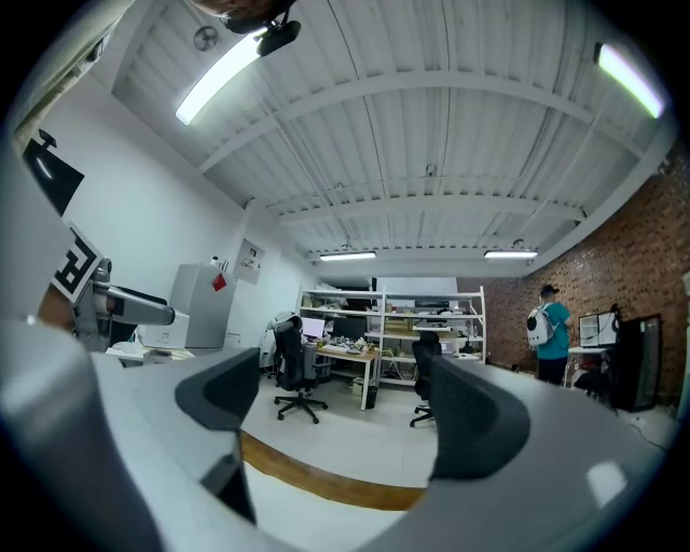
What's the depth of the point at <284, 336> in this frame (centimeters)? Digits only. 130.5
